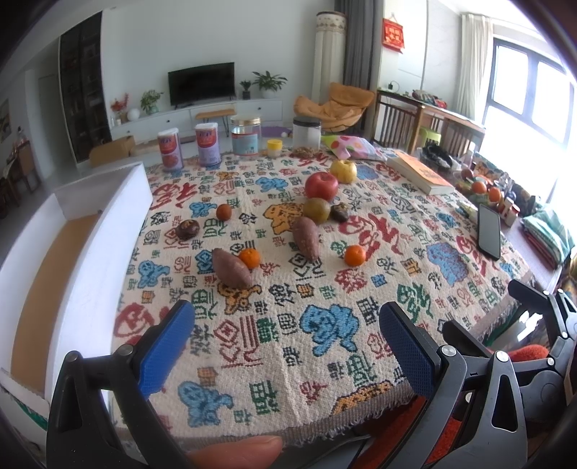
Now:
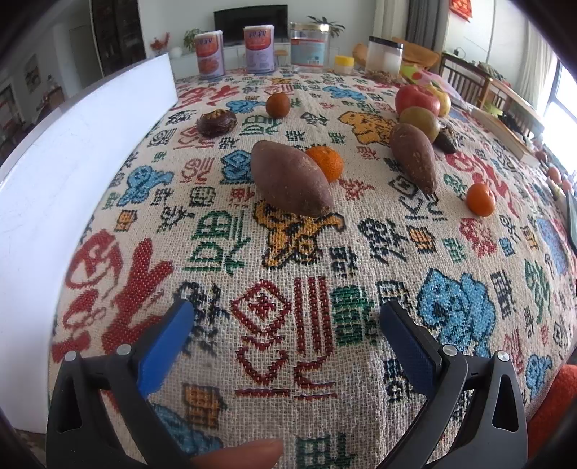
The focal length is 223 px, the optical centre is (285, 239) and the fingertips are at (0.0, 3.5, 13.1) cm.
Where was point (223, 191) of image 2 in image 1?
[200, 278]
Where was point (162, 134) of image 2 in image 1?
[151, 234]
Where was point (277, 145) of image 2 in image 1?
[224, 254]
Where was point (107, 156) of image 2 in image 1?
[119, 256]
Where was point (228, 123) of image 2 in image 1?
[195, 230]
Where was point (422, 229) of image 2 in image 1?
[306, 284]
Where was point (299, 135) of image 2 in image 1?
[238, 235]
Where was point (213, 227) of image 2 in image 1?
[199, 298]
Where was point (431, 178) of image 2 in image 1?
[311, 255]
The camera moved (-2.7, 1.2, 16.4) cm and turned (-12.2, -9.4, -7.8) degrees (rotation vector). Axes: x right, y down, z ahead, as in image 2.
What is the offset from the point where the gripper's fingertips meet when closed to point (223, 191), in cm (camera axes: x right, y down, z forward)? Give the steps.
In image 1: (200, 278)
Lens distortion: too large to triangulate
Estimated depth ≈ 16.5 cm
Right of the camera ≈ -4.8 cm
Down from the camera ≈ -3.7 cm
From the fingertips = (right, down, depth) - fingertips = (-4.8, -3.7, 16.5) - (0.0, 3.5, 13.1) = (-4.8, -7.2, 3.4) cm
Between the fingers? no
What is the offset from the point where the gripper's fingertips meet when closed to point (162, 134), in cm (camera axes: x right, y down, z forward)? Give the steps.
In image 1: (151, 234)
Lens distortion: too large to triangulate
Estimated depth ≈ 23.1 cm
Right of the camera ≈ -15.7 cm
Down from the camera ≈ -13.4 cm
From the fingertips = (right, down, depth) - fingertips = (-15.7, -13.4, 23.1) - (0.0, 3.5, 13.1) = (-15.7, -16.9, 10.0) cm
Between the fingers? no
